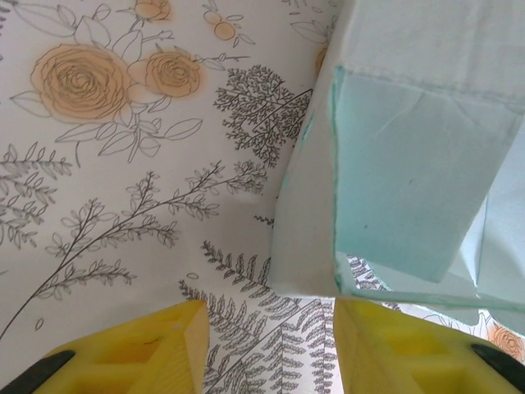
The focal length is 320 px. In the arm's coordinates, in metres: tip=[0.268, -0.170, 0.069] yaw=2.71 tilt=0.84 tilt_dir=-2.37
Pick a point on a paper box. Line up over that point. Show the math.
Paper box: at (445, 77)
Spot straight below the gripper: (226, 310)
Gap right in the image: about 0.019 m
Gap up in the image: about 0.049 m
Image right, in the arm's axes = (cos(yaw), sin(yaw)) = (cos(2.71), sin(2.71)) = (-0.908, 0.418)
Image up, in the arm's axes = (-sin(yaw), cos(yaw)) = (-0.418, -0.908)
Move = gap right * image right + gap up * image up = 0.019 * (-0.908, 0.418) + 0.049 * (-0.418, -0.908) = (-0.038, -0.037) m
Goal = tip + move = (0.268, -0.170) + (-0.038, -0.037) = (0.230, -0.207) m
Distance to move = sqrt((-0.038)^2 + (-0.037)^2) = 0.053 m
Lined up before moving (within 0.02 m)? 0.053 >= 0.02, so no
